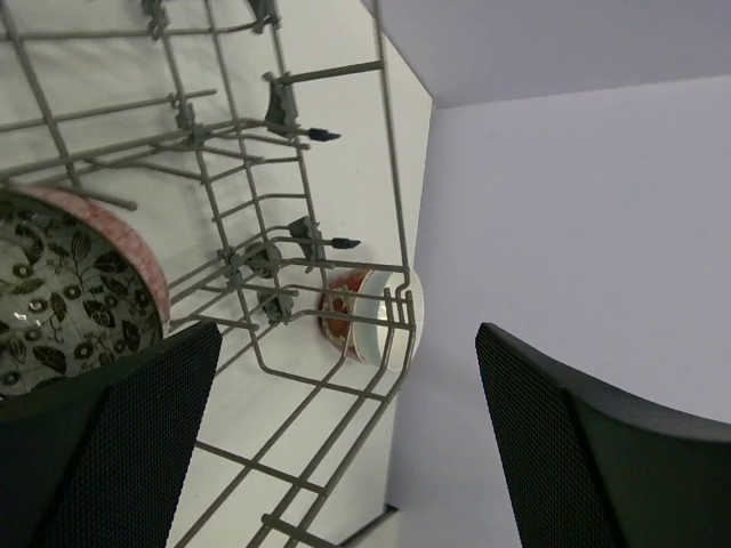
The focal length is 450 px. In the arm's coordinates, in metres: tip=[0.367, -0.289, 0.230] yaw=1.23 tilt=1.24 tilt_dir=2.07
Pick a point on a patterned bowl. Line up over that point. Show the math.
Patterned bowl: at (85, 297)
Where the gripper would land: (158, 305)
Error right in the picture: about 0.013 m, after correcting for the viewing angle (in raw pixels, the point is left of the landing spot)
Error up in the picture: about -0.005 m
Picture right, in the arm's axes = (cos(yaw), sin(yaw)) = (cos(1.23), sin(1.23)) = (0.334, 0.942)
Picture up, in the arm's axes = (-sin(yaw), cos(yaw)) = (-0.942, 0.334)
Move = error right * picture right + error up * picture up = 0.013 * (0.334, 0.942) + (-0.005) * (-0.942, 0.334) = (0.009, 0.011) m
New position = tip + move = (0.367, -0.289) + (0.009, 0.011) = (0.376, -0.278) m
Length of the move = sqrt(0.009^2 + 0.011^2) = 0.014 m
Lined up already (within 0.02 m)? 0.014 < 0.02, so yes
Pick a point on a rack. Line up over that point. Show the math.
Rack: at (105, 156)
Where the gripper would land: (158, 305)
Error right in the picture: about 0.054 m, after correcting for the viewing angle (in raw pixels, the point is left of the landing spot)
Error up in the picture: about 0.079 m
Picture right, in the arm's axes = (cos(yaw), sin(yaw)) = (cos(1.23), sin(1.23)) = (0.334, 0.942)
Picture up, in the arm's axes = (-sin(yaw), cos(yaw)) = (-0.942, 0.334)
Move = error right * picture right + error up * picture up = 0.054 * (0.334, 0.942) + 0.079 * (-0.942, 0.334) = (-0.056, 0.077) m
New position = tip + move = (0.367, -0.289) + (-0.056, 0.077) = (0.311, -0.212) m
Length of the move = sqrt((-0.056)^2 + 0.077^2) = 0.095 m
Lined up already (within 0.02 m)? 0.095 >= 0.02, so no
